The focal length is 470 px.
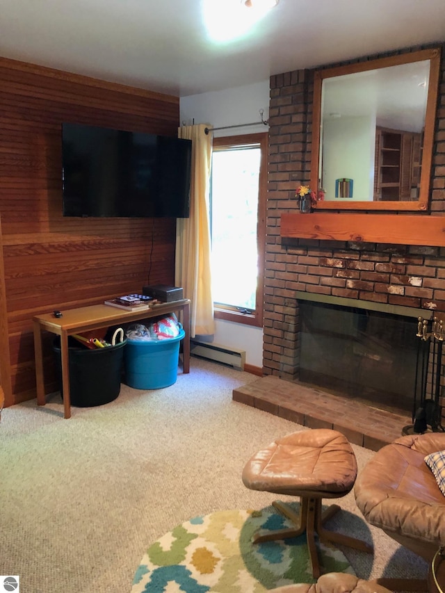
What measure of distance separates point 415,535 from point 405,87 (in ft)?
8.19

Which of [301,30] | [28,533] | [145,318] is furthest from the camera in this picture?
[145,318]

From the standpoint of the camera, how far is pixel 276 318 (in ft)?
12.0

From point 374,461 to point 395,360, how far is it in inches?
52.2

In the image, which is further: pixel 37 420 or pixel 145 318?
pixel 145 318

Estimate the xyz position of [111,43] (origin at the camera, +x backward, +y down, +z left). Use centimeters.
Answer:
(-276, -148, 65)

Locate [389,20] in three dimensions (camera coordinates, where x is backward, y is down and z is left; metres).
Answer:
(-2.38, -1.40, -0.85)

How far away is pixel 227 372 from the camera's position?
4000mm

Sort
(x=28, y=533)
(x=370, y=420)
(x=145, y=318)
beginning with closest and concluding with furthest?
(x=28, y=533) < (x=370, y=420) < (x=145, y=318)

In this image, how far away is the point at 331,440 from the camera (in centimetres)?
213

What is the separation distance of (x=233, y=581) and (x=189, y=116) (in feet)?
11.6

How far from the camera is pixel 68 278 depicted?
353 centimetres

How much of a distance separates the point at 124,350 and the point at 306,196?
177cm

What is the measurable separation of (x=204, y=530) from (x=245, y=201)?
2.65 metres

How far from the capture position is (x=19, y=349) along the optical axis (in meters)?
3.31

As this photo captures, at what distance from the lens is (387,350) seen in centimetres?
314

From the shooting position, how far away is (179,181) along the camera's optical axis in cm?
387

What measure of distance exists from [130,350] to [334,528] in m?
1.98

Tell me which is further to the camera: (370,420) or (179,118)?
(179,118)

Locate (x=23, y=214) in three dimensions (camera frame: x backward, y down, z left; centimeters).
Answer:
(-321, -56, 135)

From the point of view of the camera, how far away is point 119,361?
3.41 m

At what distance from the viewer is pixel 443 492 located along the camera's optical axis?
1774 millimetres

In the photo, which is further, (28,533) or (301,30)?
(301,30)
